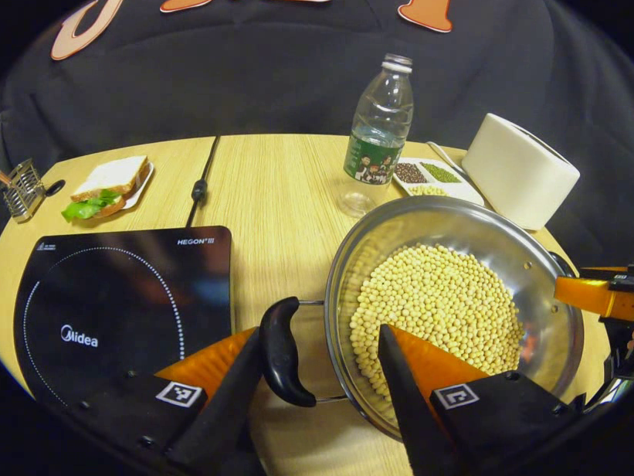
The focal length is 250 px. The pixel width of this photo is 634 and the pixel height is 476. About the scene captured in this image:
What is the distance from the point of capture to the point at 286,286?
23.9cm

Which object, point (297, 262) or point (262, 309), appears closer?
point (262, 309)

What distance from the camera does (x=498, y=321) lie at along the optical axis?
0.20 m

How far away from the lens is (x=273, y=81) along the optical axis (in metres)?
0.39

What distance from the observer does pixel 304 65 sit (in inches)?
14.41

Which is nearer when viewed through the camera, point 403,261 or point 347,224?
point 403,261

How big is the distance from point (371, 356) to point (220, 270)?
14.3 cm

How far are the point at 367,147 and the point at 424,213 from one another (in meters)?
0.10

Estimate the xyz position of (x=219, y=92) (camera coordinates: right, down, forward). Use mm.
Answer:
(-201, -333, 387)

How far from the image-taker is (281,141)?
0.45 meters

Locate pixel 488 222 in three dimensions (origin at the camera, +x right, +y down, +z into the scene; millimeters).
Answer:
(191, -17, 224)

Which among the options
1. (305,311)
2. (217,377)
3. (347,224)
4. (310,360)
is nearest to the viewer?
(217,377)

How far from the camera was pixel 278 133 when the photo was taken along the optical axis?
50.1cm

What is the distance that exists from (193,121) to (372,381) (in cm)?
58.7

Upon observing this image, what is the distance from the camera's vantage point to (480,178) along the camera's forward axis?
1.256ft

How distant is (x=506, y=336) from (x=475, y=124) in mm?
635

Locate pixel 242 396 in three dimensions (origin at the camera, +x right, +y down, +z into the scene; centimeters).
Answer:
(-3.5, 8.5, 8.8)

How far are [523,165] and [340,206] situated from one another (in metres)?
0.31

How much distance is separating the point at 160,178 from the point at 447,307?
0.44 meters

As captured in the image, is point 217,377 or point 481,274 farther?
point 481,274

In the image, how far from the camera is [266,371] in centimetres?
11.6

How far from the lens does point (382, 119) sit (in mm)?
217

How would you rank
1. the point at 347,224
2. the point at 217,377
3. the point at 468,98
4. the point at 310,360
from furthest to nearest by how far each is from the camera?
1. the point at 468,98
2. the point at 347,224
3. the point at 310,360
4. the point at 217,377
